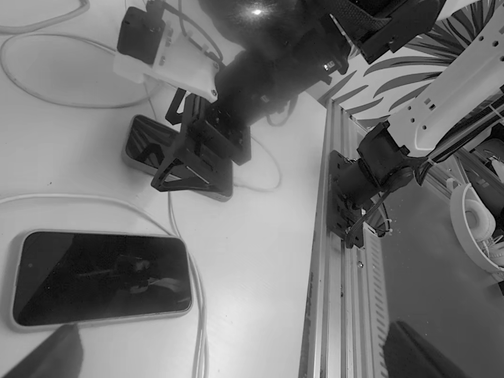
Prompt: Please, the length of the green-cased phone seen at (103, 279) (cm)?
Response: 15 centimeters

